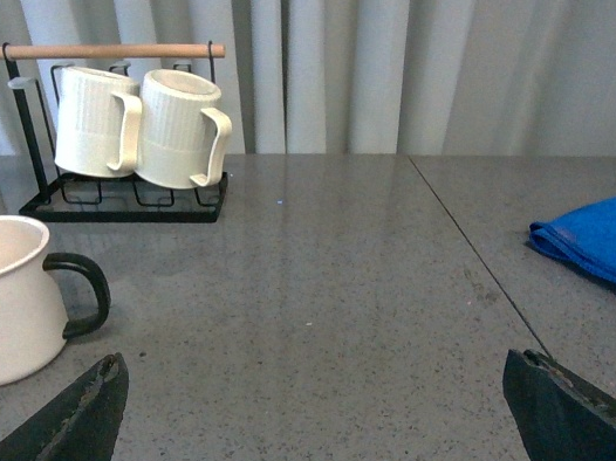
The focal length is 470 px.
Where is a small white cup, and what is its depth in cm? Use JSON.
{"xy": [101, 105], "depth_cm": 44.6}
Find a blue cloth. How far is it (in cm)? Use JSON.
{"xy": [595, 235], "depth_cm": 42.8}
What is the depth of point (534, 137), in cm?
74.1
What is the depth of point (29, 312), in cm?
29.5
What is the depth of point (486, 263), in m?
0.438
